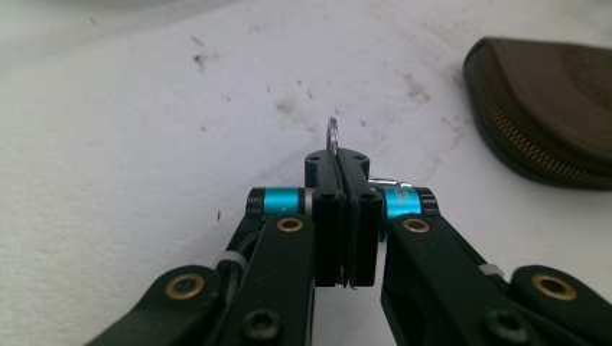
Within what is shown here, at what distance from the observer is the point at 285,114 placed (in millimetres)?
150

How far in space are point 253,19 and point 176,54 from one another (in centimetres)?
5.1

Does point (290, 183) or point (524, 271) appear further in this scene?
point (290, 183)

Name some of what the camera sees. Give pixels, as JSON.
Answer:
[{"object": "small metal key ring", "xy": [332, 134]}]

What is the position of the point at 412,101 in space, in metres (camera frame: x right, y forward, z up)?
(0.057, 0.169, 0.039)

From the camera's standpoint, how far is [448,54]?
0.647ft

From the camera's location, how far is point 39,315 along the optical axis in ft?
0.310

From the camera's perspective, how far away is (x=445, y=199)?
141 mm

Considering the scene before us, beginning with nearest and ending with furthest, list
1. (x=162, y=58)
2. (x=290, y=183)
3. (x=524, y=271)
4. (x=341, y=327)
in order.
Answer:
1. (x=524, y=271)
2. (x=341, y=327)
3. (x=290, y=183)
4. (x=162, y=58)

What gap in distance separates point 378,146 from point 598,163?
0.093 m

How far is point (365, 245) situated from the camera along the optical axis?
3.16 inches

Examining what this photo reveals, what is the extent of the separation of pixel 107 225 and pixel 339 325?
3.50 inches

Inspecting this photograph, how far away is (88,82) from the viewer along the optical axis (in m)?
0.140

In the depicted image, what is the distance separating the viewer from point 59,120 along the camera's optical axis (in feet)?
0.421

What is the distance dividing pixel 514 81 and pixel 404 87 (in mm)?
52

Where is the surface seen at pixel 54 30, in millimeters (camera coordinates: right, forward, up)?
(-123, 152, 69)

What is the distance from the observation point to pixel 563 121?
138mm

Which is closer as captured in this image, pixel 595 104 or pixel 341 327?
pixel 341 327
